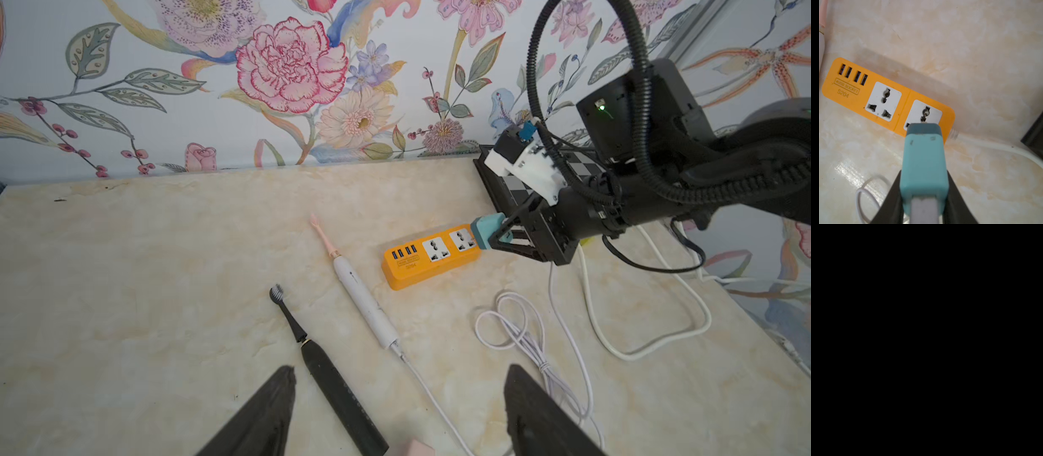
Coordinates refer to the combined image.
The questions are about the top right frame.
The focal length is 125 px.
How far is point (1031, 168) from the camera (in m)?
0.151
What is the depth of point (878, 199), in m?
0.164
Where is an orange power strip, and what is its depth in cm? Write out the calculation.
Pixel: (852, 90)
Endpoints: (826, 76), (949, 132)
Size in the image = √((949 - 826)² + (132 - 76)²) = 135 px
True size ≈ 15.5 cm
Distance = focal length × true size / size in the image = 125 × 15.5 / 135 = 14.4 cm
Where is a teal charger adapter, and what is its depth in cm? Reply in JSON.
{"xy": [923, 161], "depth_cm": 7.2}
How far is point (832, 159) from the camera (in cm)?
17.3
